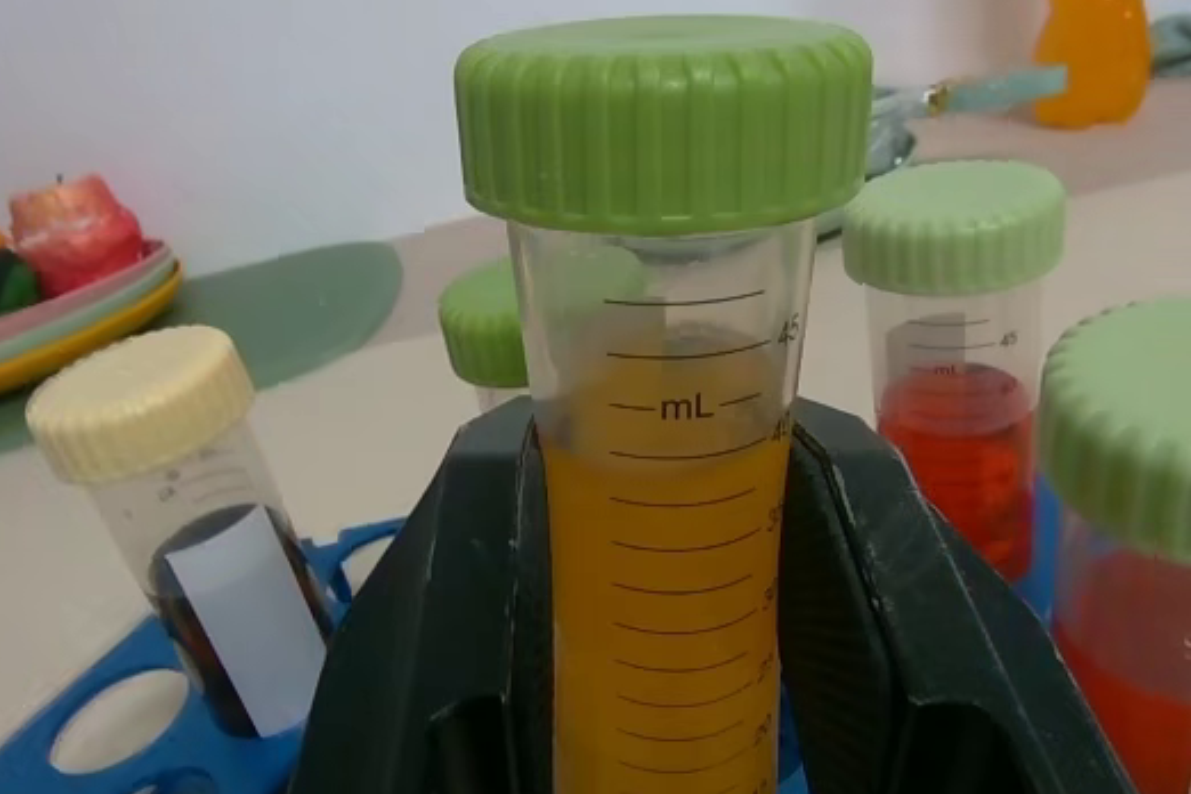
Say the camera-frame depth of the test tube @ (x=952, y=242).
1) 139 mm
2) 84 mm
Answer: 1) 139 mm
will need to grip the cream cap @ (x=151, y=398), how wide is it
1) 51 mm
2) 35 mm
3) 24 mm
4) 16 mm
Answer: 2) 35 mm
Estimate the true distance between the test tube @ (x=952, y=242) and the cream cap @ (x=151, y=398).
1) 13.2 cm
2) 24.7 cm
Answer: 1) 13.2 cm
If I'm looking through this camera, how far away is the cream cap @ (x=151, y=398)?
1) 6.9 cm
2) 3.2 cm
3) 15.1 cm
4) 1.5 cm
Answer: 3) 15.1 cm
